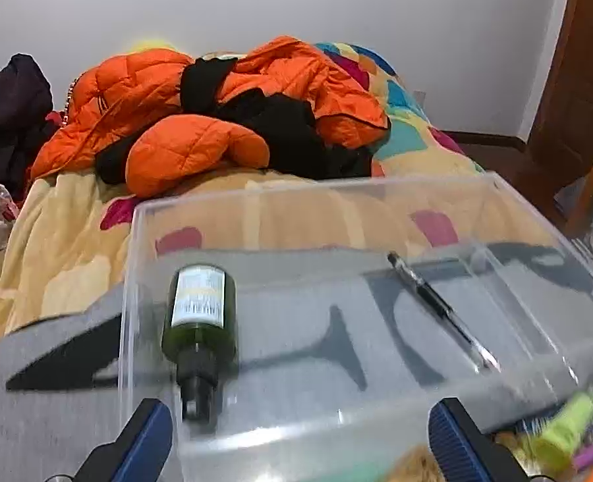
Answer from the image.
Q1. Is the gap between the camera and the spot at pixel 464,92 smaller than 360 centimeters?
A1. Yes.

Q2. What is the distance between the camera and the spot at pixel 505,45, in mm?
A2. Roughly 1880 millimeters from the viewpoint.

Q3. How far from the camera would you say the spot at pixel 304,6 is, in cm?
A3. Looks like 156.1 centimeters.

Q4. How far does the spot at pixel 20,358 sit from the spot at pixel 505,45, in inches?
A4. It comes to 96.8 inches.

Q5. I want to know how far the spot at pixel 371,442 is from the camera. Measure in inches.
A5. It's about 6.1 inches away.

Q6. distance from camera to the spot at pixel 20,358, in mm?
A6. I'd say 209 millimeters.

